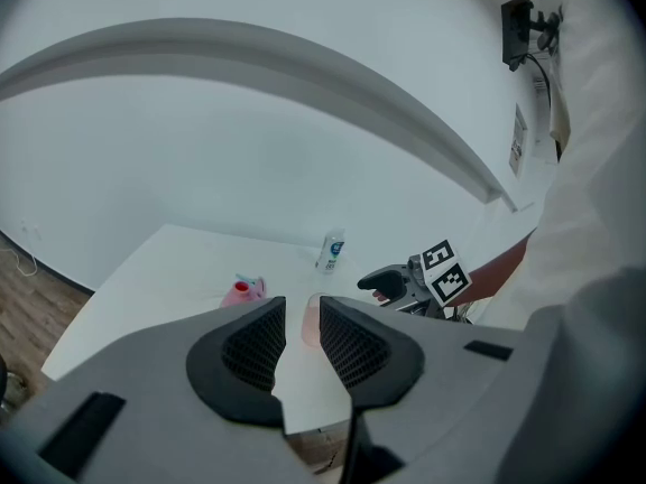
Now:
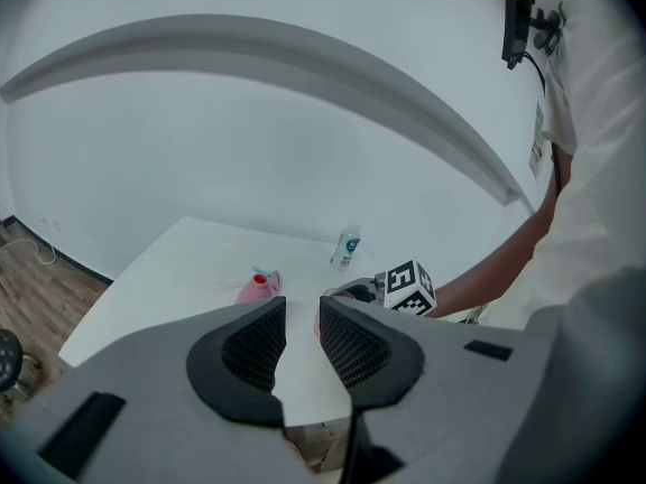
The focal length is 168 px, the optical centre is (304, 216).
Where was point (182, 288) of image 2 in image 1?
[164, 298]
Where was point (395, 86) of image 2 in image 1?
[376, 91]
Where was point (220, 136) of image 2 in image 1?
[202, 141]
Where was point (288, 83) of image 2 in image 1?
[271, 88]
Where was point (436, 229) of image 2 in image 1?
[419, 229]
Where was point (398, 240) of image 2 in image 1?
[382, 242]
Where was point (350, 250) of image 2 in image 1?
[334, 253]
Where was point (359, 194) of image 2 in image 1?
[342, 197]
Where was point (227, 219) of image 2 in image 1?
[209, 225]
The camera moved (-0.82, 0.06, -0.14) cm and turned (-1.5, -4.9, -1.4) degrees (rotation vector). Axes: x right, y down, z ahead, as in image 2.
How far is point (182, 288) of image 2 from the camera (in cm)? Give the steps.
Match in image 1: (164, 298)
Lens distortion: too large to triangulate
Depth by eye ≈ 32.9 cm
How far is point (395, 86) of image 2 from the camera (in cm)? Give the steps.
Match in image 1: (376, 91)
Lens distortion: too large to triangulate
Depth by eye ≈ 52.8 cm
